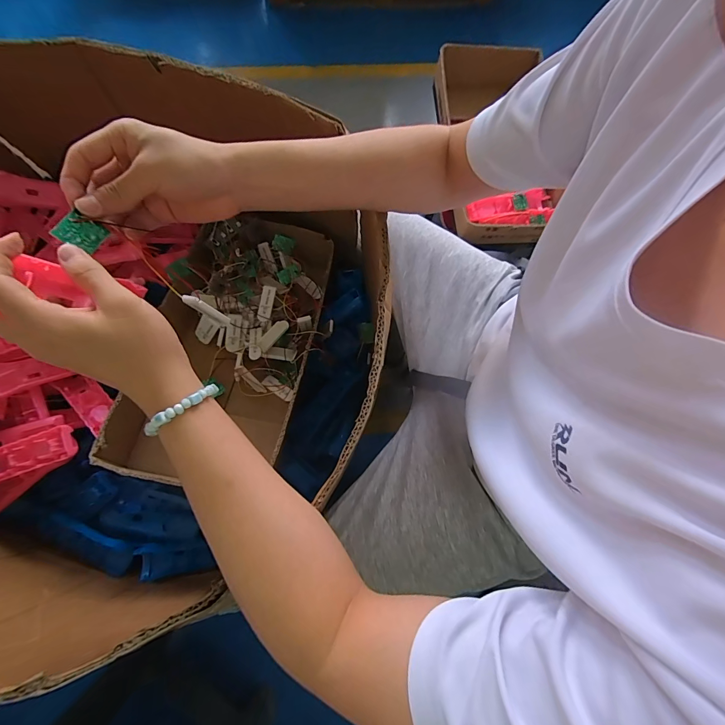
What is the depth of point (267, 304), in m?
0.565
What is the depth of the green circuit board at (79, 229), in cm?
26.5
